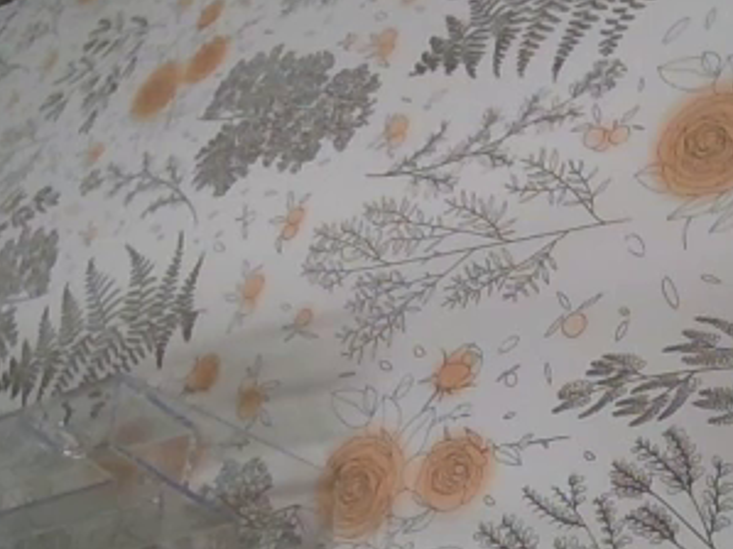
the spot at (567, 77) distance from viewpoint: 15 inches
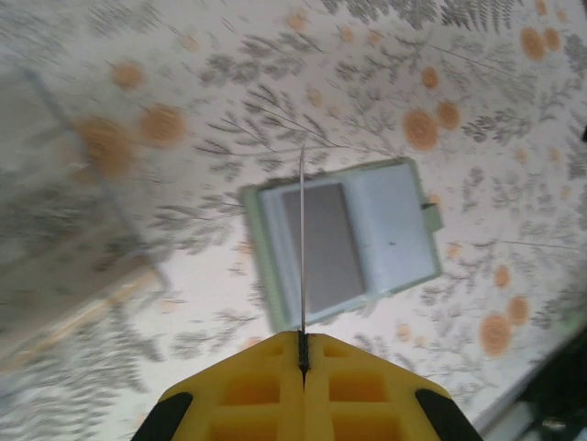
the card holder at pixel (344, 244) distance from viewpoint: 10 inches
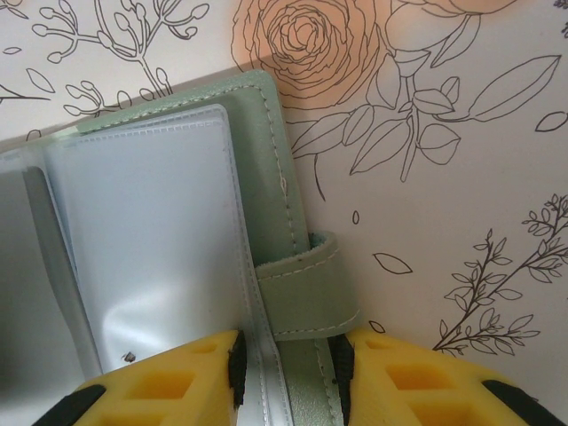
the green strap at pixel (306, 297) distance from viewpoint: 3 inches
